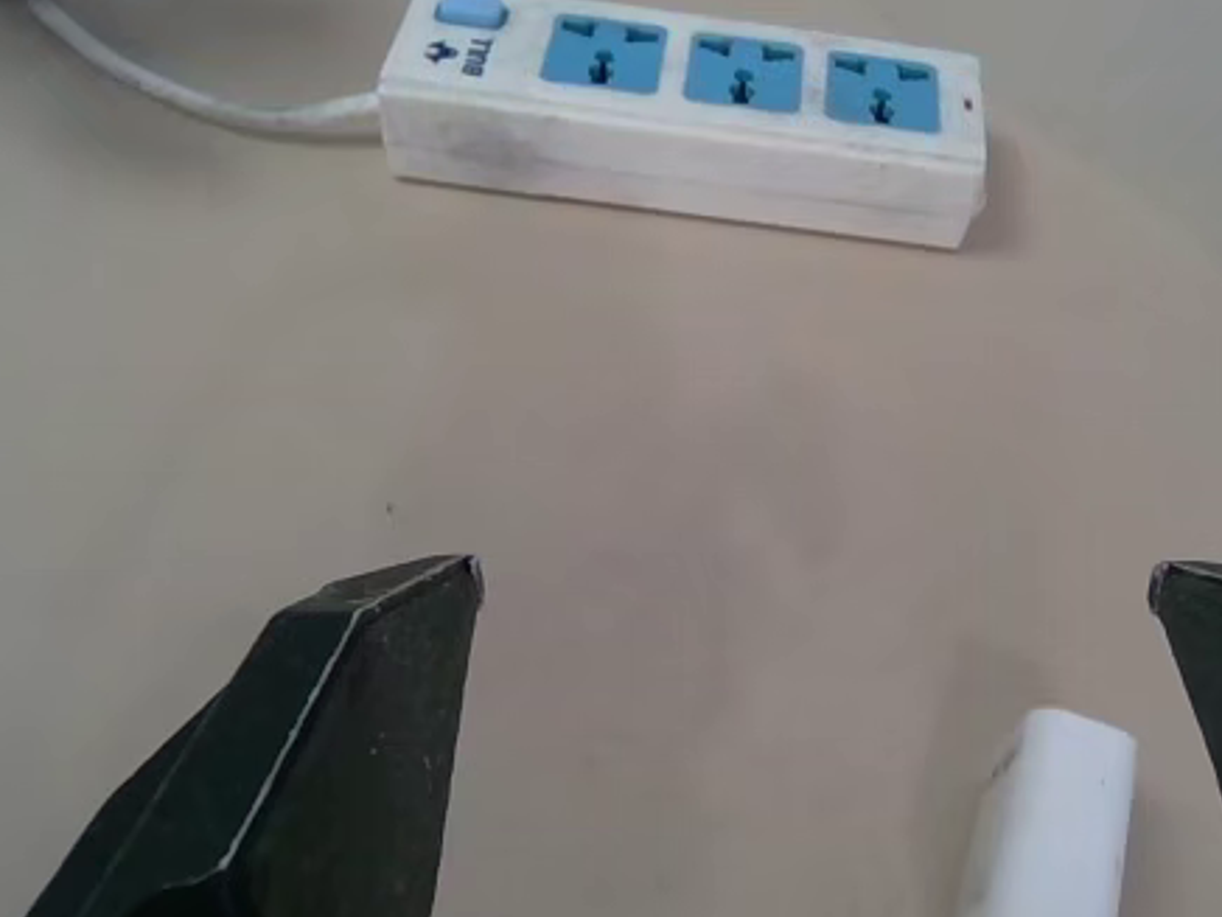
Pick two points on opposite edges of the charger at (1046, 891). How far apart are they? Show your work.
Real size ≈ 2.7 cm
Opposite edges: (965, 873), (1116, 907)
Size in pixels = √((1116 − 965)² + (907 − 873)²) = 155 px
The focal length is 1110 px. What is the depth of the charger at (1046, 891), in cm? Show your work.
Distance from the camera = focal length × real size ÷ size in pixels = 1110 × 2.7 ÷ 155 = 19.3 cm
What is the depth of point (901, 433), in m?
0.289
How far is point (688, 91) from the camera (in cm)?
29.9
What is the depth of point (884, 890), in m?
0.223
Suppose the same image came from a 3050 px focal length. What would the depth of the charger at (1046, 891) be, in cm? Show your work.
Distance from the camera = focal length × real size ÷ size in pixels = 3050 × 2.7 ÷ 155 = 53.1 cm
